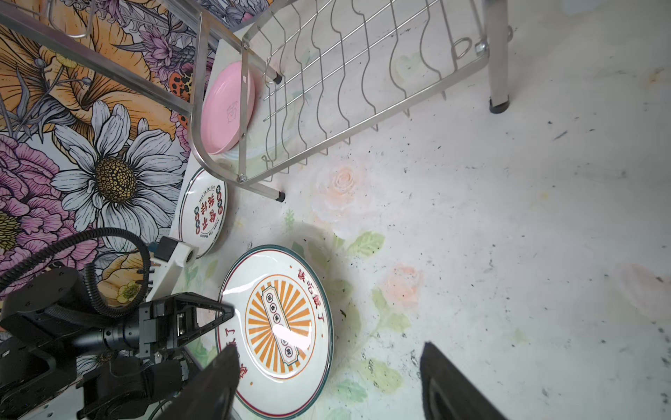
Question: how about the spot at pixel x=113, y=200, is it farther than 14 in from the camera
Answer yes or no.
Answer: Yes

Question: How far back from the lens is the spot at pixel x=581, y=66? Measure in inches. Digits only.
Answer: 7.9

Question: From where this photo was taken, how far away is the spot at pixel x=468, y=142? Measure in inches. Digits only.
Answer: 9.6

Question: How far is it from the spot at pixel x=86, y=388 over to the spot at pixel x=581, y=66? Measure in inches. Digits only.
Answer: 28.1

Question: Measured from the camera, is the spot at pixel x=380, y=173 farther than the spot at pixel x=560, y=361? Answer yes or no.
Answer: Yes

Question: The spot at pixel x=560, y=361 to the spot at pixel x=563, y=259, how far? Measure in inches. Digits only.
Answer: 2.9

